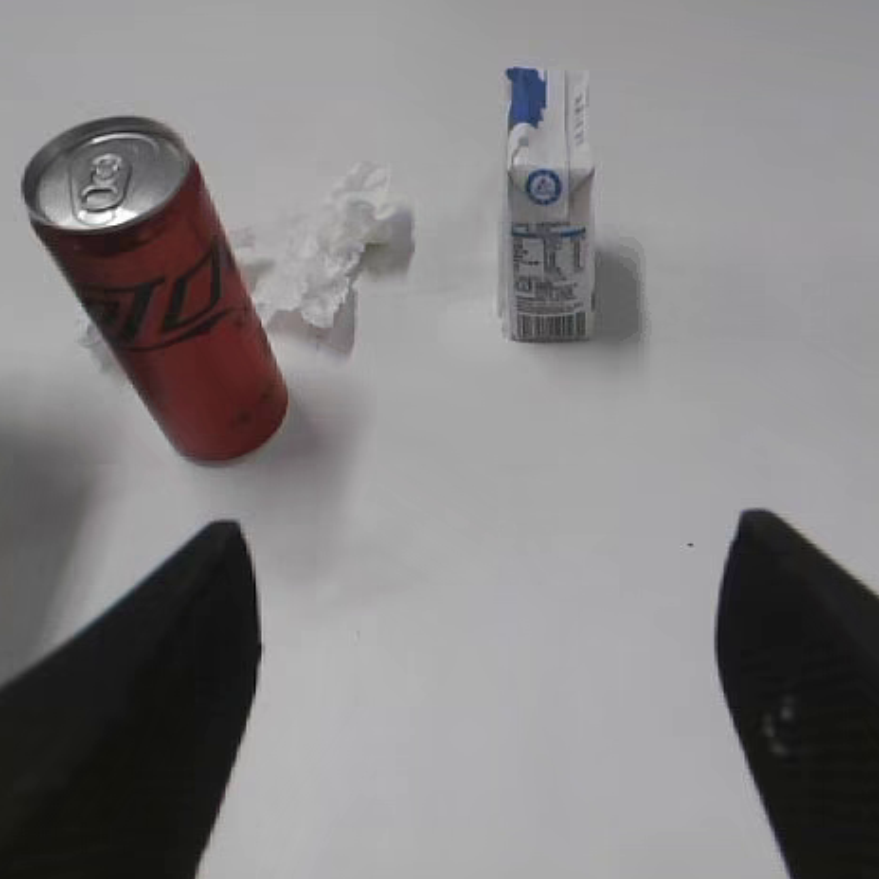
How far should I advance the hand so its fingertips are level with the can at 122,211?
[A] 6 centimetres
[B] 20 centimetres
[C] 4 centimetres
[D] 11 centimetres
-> B
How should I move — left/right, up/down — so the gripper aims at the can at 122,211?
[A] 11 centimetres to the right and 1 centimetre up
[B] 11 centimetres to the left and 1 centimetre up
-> B
